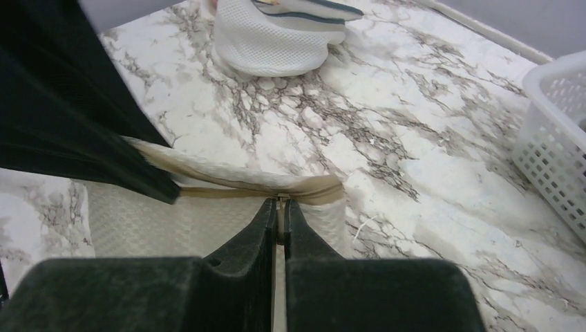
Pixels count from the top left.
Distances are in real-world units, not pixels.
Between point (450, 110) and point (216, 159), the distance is 31.3 centimetres.
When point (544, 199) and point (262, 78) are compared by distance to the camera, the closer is point (544, 199).
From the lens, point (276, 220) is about 11.5 centimetres away.
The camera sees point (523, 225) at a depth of 30.9 centimetres.
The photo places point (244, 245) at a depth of 8.8 centimetres.
